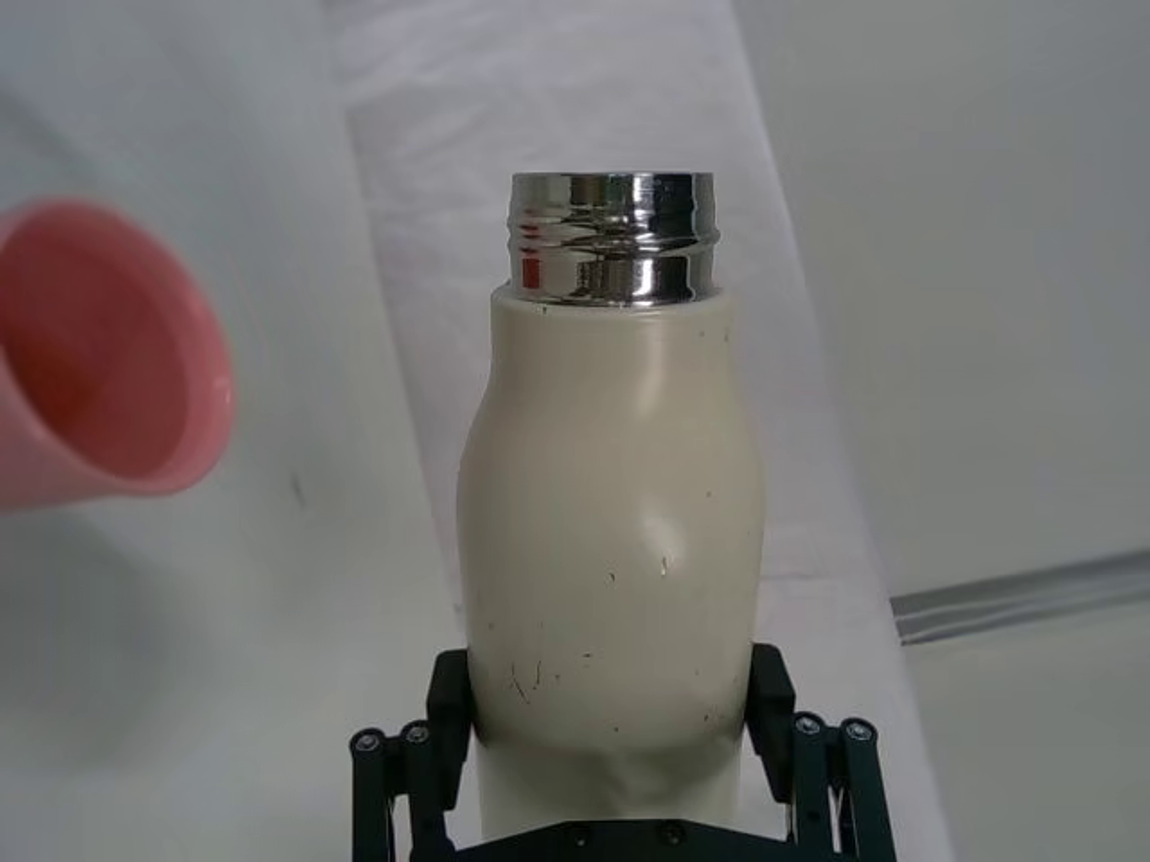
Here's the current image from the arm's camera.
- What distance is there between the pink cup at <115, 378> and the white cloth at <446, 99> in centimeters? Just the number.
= 47.7
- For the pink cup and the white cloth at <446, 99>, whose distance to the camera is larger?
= white cloth
